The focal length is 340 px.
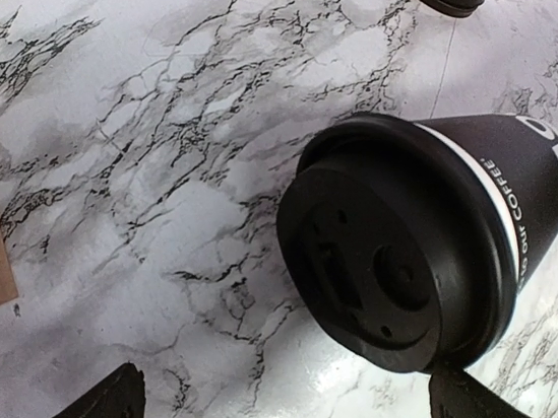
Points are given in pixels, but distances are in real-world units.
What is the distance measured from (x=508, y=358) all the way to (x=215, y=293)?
179 millimetres

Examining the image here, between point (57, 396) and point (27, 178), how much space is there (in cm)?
9.6

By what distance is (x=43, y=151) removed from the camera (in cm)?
12.7

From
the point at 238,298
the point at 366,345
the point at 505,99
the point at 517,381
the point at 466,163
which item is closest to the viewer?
the point at 466,163

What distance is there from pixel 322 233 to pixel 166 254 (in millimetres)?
67

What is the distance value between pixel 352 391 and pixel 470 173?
11.3 cm

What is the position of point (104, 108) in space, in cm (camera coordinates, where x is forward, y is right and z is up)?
(13.7, -7.9, 4.6)

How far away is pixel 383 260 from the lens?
0.294 feet

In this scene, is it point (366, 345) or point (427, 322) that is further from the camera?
point (366, 345)

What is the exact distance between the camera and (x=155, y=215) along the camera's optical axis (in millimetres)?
135

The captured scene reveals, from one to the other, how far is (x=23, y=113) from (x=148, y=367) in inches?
5.08

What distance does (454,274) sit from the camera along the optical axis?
7.5 cm

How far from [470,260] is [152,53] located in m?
0.16

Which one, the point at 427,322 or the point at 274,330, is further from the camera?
the point at 274,330

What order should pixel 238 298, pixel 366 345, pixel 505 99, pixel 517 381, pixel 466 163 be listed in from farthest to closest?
pixel 505 99, pixel 517 381, pixel 238 298, pixel 366 345, pixel 466 163

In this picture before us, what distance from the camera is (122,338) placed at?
0.403 ft

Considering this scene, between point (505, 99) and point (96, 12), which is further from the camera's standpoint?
point (505, 99)

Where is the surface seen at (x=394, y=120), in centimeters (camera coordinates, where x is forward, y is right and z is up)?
(8.7, 3.1, 2.4)

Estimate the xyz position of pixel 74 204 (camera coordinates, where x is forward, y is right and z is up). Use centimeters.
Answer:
(12.8, -8.6, 0.2)

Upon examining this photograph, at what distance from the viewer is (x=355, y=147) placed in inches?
3.71

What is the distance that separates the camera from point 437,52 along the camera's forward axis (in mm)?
192

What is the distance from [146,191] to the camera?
0.14 m

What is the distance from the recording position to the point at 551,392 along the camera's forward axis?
0.17m
